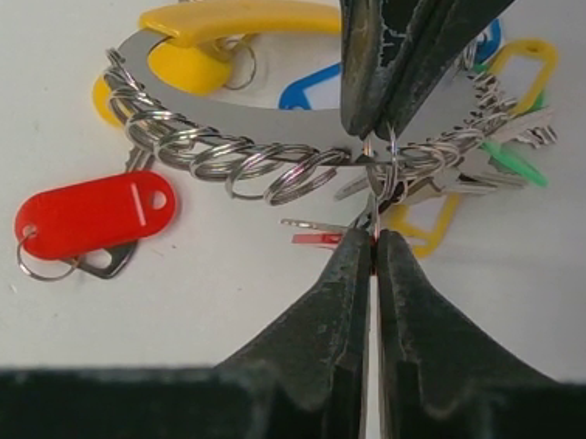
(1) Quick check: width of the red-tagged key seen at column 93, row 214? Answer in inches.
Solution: 0.8 in
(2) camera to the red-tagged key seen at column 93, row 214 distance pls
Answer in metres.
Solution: 0.213 m
